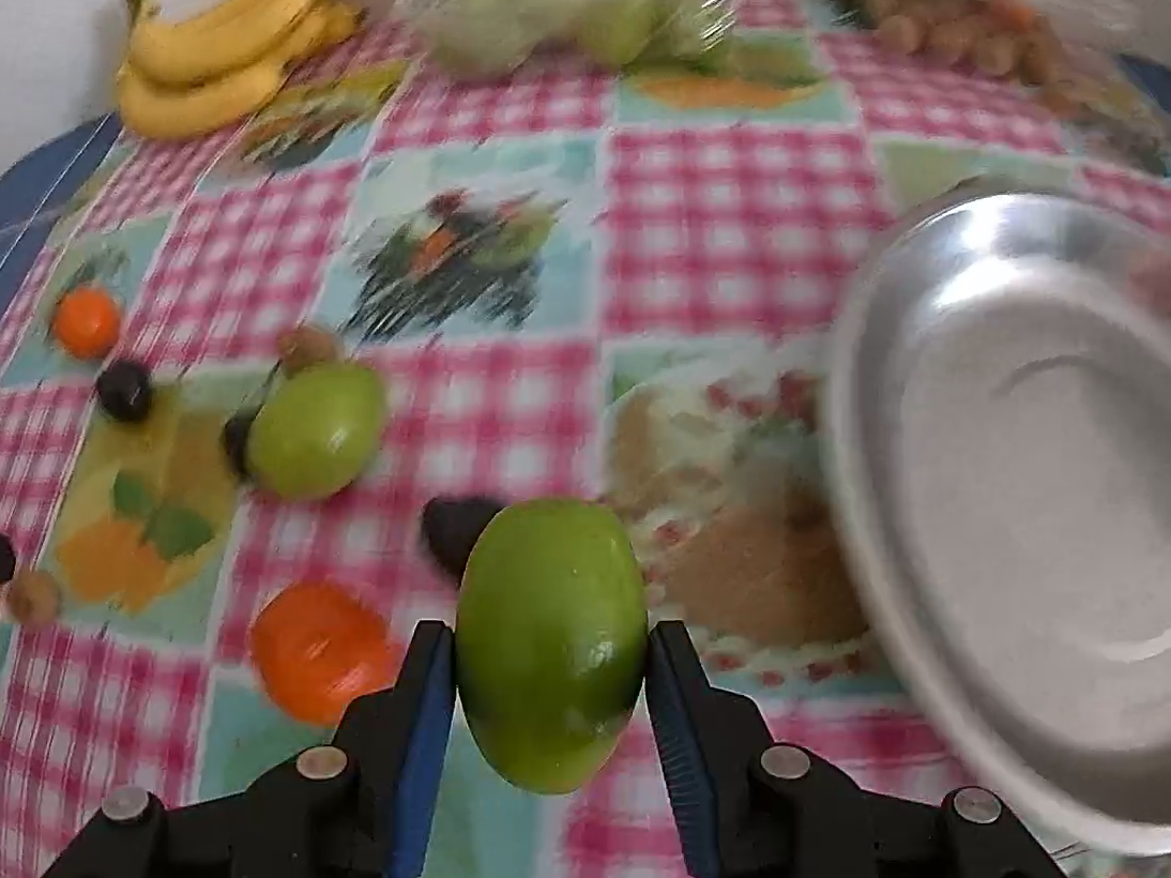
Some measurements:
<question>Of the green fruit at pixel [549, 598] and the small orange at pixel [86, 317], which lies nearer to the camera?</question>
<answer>The green fruit, it seems.</answer>
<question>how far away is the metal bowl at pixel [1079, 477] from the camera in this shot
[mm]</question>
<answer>Estimated at 173 millimeters.</answer>
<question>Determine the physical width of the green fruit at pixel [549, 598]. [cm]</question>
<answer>About 3 centimeters.</answer>
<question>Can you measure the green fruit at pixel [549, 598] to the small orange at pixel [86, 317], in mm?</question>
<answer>It comes to 300 millimeters.</answer>
